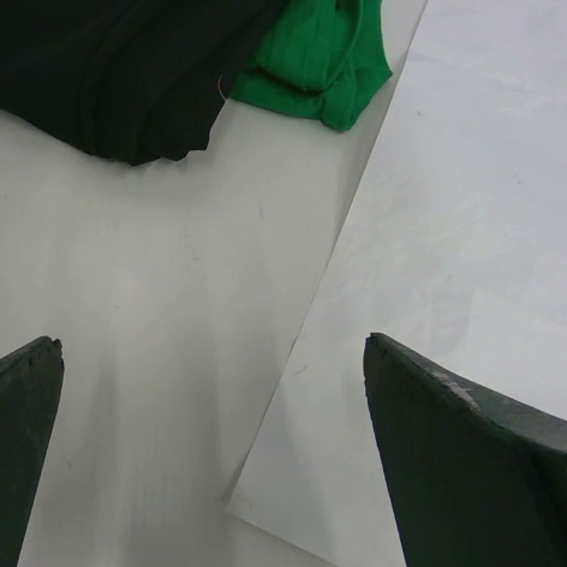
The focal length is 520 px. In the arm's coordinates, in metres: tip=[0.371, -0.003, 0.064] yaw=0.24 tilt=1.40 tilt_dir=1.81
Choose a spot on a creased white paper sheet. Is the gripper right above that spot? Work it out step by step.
Creased white paper sheet: pixel (526, 256)
Going straight down, the gripper lands at: (211, 400)
Gap right in the image ≈ 0.138 m
Gap up in the image ≈ 0.063 m
Image right, in the arm's axes = (cos(yaw), sin(yaw)) = (cos(0.24), sin(0.24)) = (0.971, 0.238)
Image up, in the arm's axes = (-sin(yaw), cos(yaw)) = (-0.238, 0.971)
Move = gap right * image right + gap up * image up = 0.138 * (0.971, 0.238) + 0.063 * (-0.238, 0.971) = (0.119, 0.094) m
Target = tip + move = (0.371, -0.003) + (0.119, 0.094) = (0.490, 0.091) m
Length of the move = sqrt(0.119^2 + 0.094^2) = 0.152 m
Lined up (within 0.02 m)? 0.152 >= 0.02, so no
